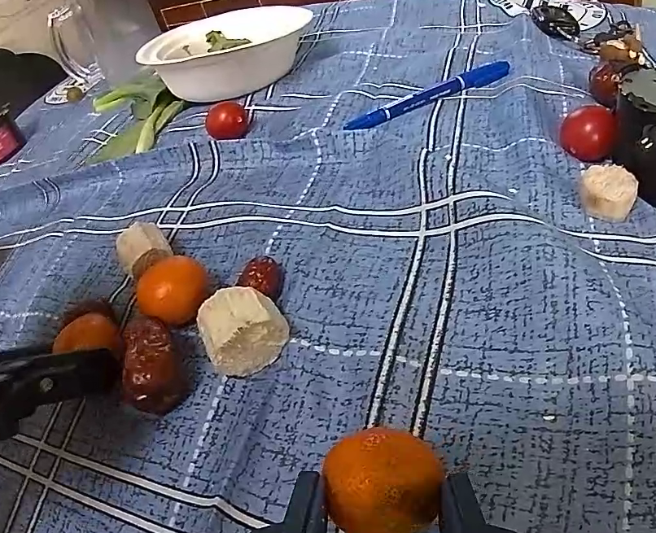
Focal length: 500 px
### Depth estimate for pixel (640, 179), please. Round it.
20 cm

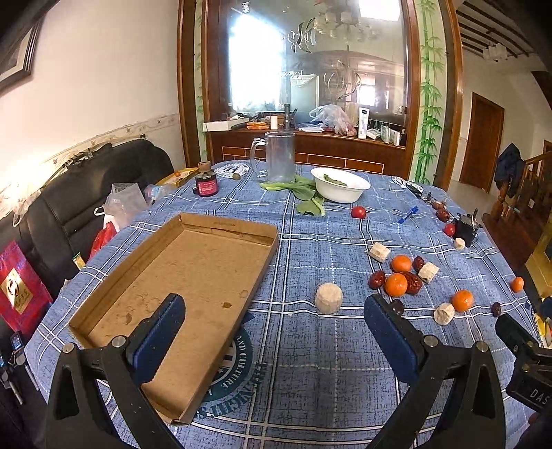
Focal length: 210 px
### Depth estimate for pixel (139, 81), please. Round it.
101 cm

